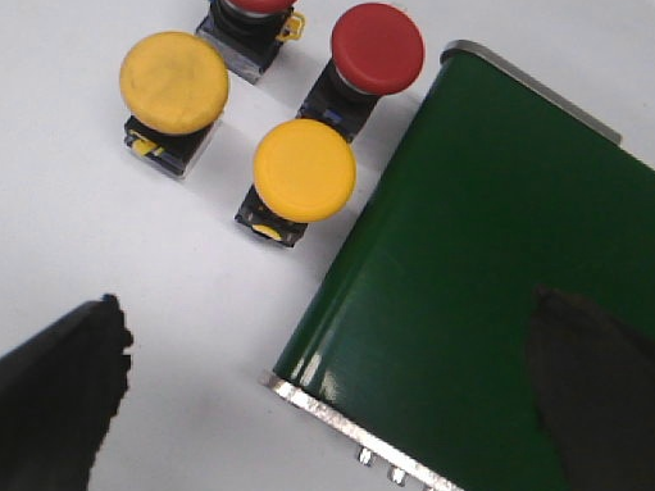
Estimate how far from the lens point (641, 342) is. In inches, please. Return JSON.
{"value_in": 3}

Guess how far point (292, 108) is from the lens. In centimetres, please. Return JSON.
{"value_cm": 30}

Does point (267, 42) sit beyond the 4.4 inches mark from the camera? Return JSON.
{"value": true}

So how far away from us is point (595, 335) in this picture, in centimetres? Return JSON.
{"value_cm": 9}

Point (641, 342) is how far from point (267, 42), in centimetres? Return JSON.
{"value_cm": 22}

